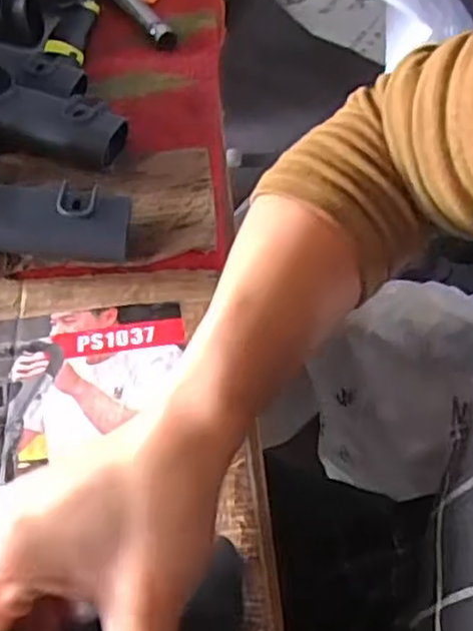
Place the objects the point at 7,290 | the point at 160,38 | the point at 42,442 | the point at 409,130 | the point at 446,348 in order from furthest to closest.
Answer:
the point at 160,38 > the point at 446,348 > the point at 7,290 > the point at 42,442 > the point at 409,130

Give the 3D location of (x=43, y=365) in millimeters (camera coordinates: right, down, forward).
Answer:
(-125, 32, 459)

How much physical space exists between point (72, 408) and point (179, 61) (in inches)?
16.66

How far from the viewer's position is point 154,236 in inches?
21.19

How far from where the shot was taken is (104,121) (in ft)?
1.919

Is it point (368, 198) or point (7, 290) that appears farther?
point (7, 290)

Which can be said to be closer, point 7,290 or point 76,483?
point 76,483

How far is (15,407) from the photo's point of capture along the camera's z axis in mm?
440

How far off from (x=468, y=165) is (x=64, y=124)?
380 millimetres

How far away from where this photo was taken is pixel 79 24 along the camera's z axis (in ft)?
2.503

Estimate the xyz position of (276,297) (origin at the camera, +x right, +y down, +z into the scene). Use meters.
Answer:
(0.016, -0.007, 0.298)

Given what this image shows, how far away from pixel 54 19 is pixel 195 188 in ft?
1.039

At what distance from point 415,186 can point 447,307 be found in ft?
1.061

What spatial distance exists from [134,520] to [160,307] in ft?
0.894

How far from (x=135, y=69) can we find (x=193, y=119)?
0.101 meters

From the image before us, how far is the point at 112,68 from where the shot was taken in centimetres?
70.6

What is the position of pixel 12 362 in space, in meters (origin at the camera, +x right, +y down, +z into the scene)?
(-0.146, 0.030, 0.463)

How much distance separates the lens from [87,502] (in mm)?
232

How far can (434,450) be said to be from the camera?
2.378 ft

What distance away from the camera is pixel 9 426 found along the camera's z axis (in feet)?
1.418

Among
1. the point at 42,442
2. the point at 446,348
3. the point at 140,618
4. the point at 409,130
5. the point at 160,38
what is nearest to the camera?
the point at 140,618

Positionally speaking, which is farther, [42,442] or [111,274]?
[111,274]

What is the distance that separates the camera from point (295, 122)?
1951 millimetres
